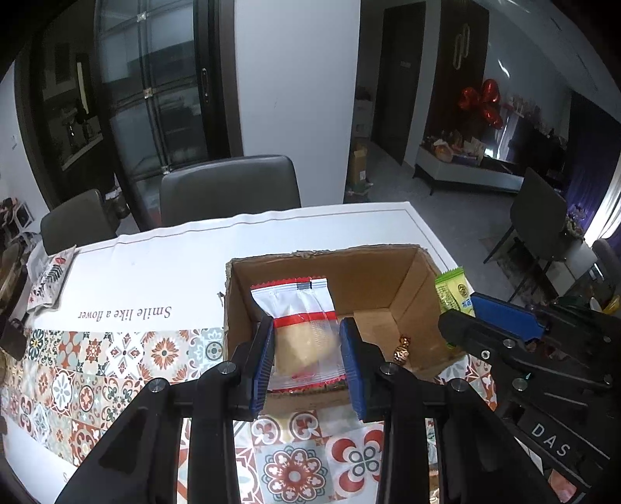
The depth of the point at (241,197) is 22 in.
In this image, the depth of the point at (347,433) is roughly 10 in.
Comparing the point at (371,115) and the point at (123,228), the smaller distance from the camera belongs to the point at (123,228).
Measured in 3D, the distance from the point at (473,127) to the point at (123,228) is 141 in.
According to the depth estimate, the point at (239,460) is 9 in from the camera.
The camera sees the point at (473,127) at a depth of 69 in.
